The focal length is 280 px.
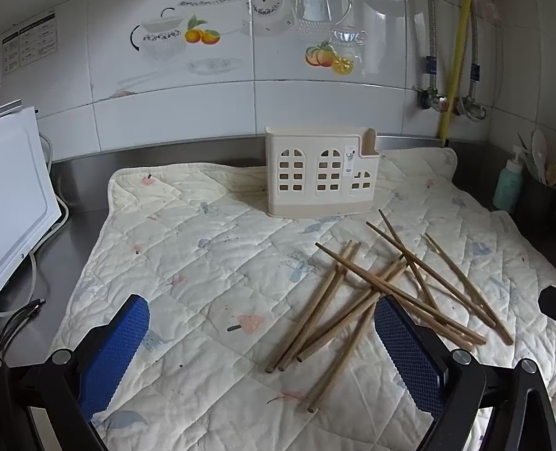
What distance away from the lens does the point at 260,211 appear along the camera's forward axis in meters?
0.49

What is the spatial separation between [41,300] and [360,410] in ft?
1.35

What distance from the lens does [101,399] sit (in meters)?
0.06

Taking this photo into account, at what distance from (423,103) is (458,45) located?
0.17 meters

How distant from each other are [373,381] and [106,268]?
0.36 m

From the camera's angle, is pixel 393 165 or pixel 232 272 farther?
pixel 393 165

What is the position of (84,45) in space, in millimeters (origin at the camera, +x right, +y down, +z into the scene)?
(-372, -354, 361)

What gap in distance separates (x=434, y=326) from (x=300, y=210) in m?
0.28

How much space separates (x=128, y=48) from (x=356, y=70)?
45.2 centimetres

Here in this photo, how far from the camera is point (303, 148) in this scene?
1.359 ft

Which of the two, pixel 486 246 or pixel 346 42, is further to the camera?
pixel 346 42

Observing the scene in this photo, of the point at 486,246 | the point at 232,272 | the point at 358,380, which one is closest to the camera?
the point at 358,380

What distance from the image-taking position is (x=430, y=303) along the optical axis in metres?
0.29

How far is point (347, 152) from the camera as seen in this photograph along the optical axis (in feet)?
1.39

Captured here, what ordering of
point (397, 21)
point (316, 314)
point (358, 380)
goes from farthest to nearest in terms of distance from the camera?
point (397, 21)
point (316, 314)
point (358, 380)

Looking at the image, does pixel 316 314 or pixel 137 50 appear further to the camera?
pixel 137 50

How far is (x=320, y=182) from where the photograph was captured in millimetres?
446

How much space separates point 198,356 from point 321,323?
5.11 inches

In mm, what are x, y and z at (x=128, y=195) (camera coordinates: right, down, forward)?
(-295, -58, 495)

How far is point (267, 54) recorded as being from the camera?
1.481 feet

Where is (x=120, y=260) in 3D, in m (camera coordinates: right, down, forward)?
(-0.227, 0.053, 0.358)

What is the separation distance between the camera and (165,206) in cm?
49.9

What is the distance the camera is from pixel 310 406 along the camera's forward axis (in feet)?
0.63
